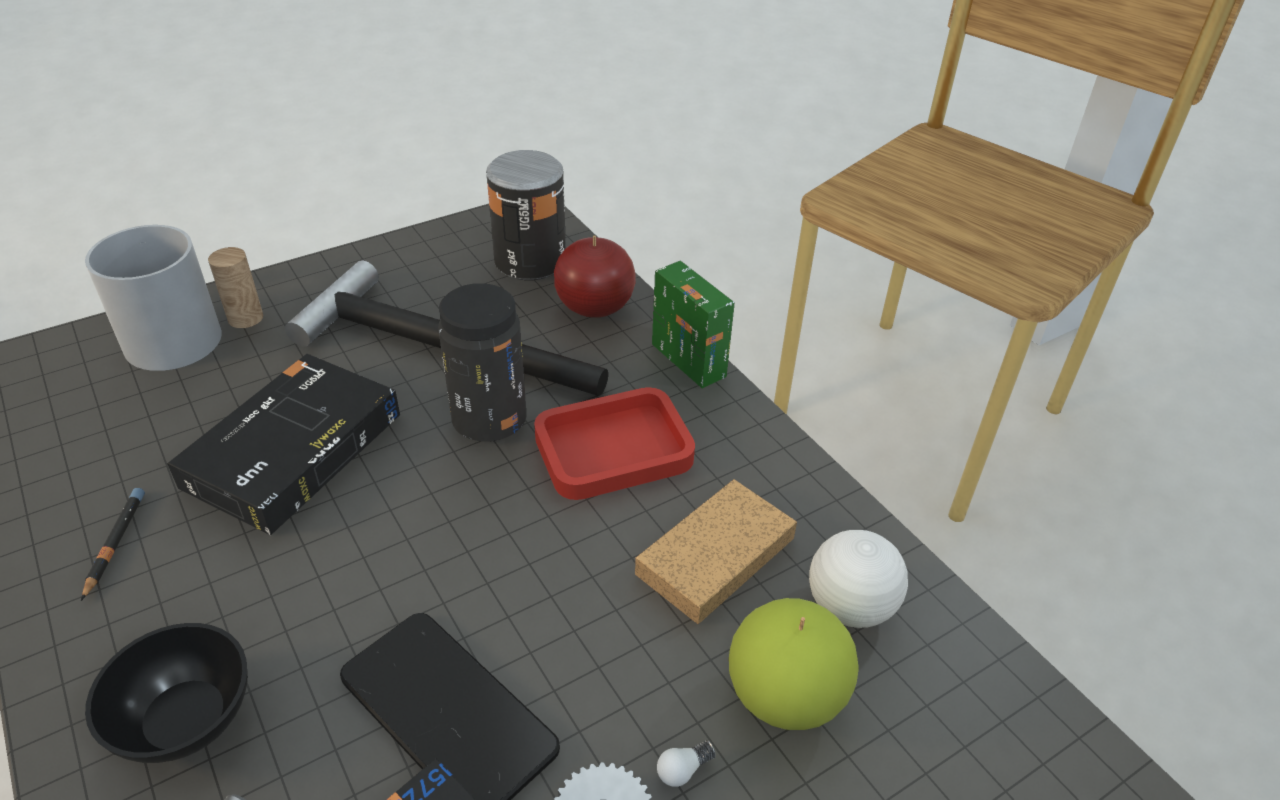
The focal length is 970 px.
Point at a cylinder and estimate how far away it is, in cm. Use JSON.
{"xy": [236, 287], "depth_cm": 88.7}
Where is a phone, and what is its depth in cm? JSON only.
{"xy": [450, 709], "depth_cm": 62.0}
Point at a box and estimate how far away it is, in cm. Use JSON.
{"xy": [692, 323], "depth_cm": 83.8}
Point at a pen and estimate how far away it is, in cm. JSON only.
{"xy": [112, 540], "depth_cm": 71.5}
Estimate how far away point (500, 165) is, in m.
0.936
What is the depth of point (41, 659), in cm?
64.9
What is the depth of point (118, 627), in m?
0.669
